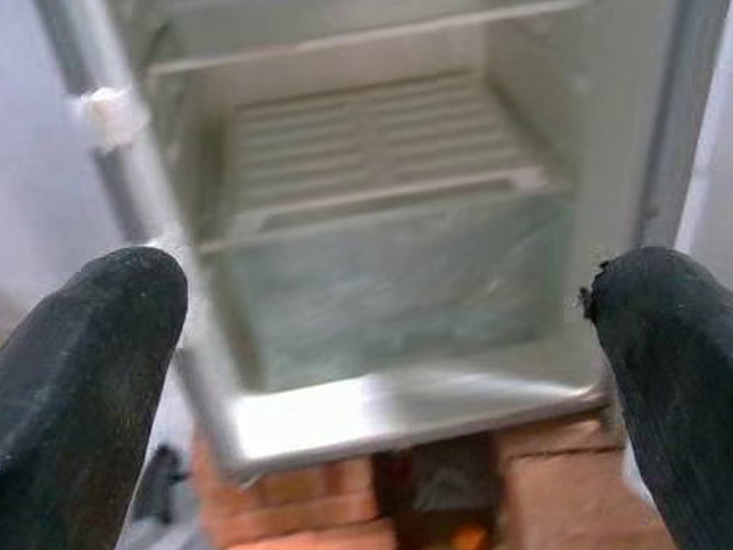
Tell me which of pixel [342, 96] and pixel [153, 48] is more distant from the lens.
pixel [342, 96]
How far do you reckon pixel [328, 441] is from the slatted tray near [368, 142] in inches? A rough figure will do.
13 inches
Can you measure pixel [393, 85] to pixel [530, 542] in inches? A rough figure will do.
22 inches
